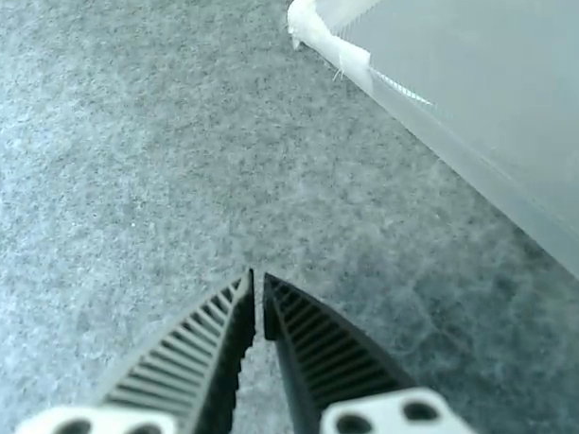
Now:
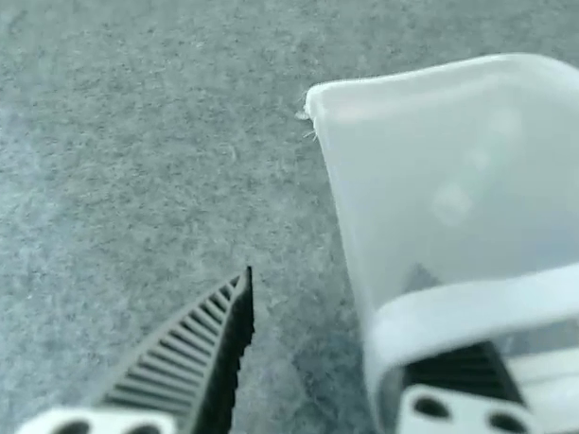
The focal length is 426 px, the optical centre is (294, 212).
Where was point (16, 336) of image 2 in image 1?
[126, 262]
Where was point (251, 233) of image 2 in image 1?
[353, 146]
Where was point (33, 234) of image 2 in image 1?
[129, 162]
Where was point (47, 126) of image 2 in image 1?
[130, 51]
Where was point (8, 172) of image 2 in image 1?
[99, 102]
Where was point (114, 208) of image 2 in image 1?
[205, 131]
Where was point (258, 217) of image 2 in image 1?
[361, 128]
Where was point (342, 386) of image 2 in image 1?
[477, 314]
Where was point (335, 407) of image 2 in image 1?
[469, 337]
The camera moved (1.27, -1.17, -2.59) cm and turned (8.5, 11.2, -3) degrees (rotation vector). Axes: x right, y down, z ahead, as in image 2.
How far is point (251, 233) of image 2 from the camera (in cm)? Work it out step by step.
In image 1: (353, 146)
Lens distortion: small
Without the rotation = (353, 146) rotated by (-8.5, -11.2, 3) degrees = (271, 211)
Parallax in y = 211 − 233 = -22 px
Pixels from centre = 211 − 212 = -1 px
Depth = (focal length × move down − pixels from centre × move ahead) / parallax = (426 × (-1.17) − (-1) × (-2.59)) / (-22) = (-498.42 − 2.59) / (-22) = -501.01 / (-22) = 22.8 cm
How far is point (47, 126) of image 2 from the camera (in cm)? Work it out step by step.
In image 1: (130, 51)
Lens distortion: small
Without the rotation = (130, 51) rotated by (-8.5, -11.2, 3) degrees = (44, 97)
Parallax in y = 97 − 126 = -29 px
Pixels from centre = 97 − 212 = -115 px
Depth = (focal length × move down − pixels from centre × move ahead) / parallax = (426 × (-1.17) − (-115) × (-2.59)) / (-29) = (-498.42 − 297.85) / (-29) = -796.27 / (-29) = 27.5 cm
